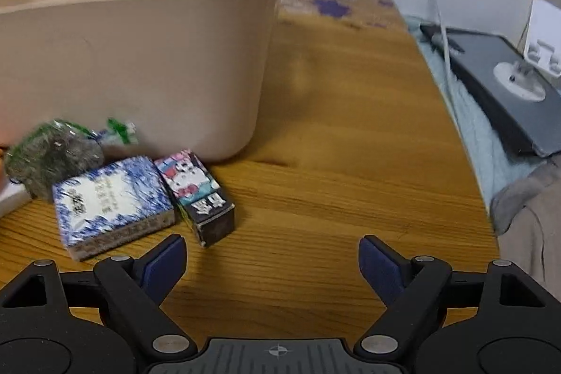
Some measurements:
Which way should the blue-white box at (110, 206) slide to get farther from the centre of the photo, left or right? left
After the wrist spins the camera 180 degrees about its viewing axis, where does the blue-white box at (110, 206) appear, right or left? right
